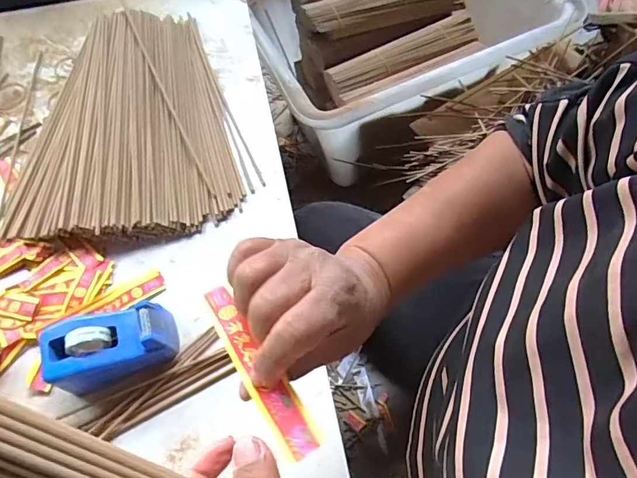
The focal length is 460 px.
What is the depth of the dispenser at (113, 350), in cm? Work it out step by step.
Edge pixels: (40, 366), (178, 332)
True size ≈ 12.8 cm
Size in the image = sqrt((178 - 40)^2 + (366 - 332)^2) = 142 px
Distance from the camera = focal length * true size / size in the image = 460 * 12.8 / 142 = 41.5 cm
